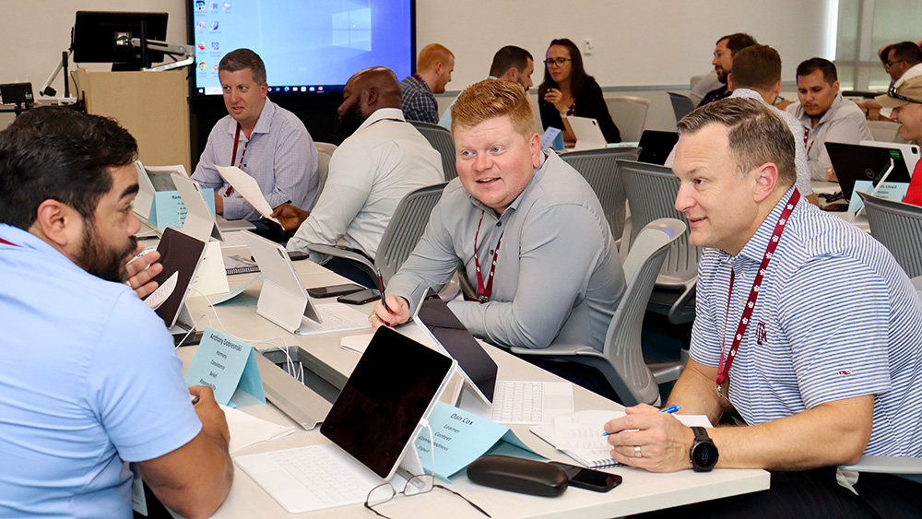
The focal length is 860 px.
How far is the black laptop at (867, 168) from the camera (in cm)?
381.6
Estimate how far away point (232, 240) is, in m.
3.31
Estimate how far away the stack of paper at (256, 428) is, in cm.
160.3
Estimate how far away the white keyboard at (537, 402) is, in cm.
174.9
